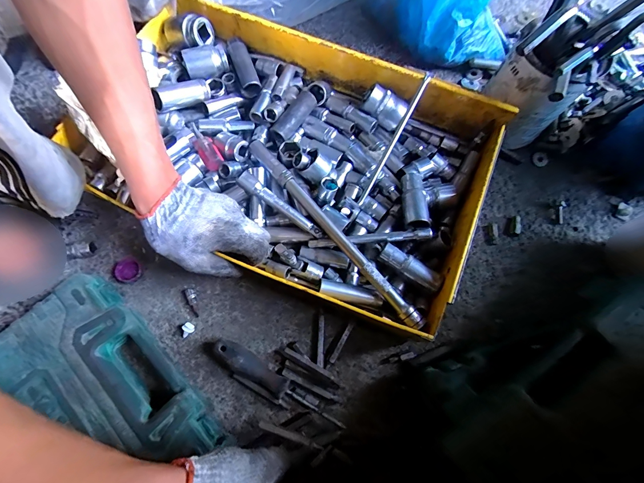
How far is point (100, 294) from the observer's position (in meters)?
0.348

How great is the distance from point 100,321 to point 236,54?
0.404 meters

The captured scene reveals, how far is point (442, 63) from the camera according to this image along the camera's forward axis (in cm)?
53.0

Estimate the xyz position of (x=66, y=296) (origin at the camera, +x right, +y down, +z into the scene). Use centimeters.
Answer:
(-28.2, 6.1, 33.5)

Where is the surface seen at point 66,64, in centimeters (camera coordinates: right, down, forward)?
(-21.5, -14.8, 25.3)

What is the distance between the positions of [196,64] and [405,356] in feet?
1.577

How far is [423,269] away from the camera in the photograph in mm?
382

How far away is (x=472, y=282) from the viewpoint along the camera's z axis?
43.2 cm

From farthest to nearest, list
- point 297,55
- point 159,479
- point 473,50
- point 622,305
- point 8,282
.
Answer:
point 473,50
point 297,55
point 8,282
point 622,305
point 159,479

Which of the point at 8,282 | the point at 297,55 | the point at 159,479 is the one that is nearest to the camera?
the point at 159,479

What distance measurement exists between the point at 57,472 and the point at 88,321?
166 millimetres

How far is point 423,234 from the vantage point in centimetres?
39.5

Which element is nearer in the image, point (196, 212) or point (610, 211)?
point (196, 212)

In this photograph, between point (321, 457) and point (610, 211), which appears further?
point (610, 211)

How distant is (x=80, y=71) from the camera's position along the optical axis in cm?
25.4

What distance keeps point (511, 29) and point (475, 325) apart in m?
0.556

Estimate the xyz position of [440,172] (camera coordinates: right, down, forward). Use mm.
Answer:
(164, -97, 453)

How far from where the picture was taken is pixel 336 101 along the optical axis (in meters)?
0.462

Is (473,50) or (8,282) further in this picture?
(473,50)

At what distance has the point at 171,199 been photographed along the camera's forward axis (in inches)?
12.71

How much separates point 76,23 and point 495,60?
56.2 centimetres

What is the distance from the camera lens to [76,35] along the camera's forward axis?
0.781 ft

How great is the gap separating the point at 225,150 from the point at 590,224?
521mm
